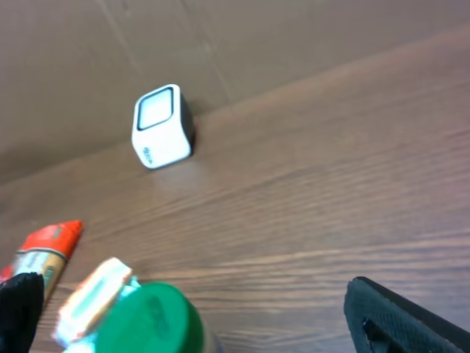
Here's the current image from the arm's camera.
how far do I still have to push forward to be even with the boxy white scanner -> The boxy white scanner: 0.409 meters.
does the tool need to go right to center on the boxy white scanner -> no
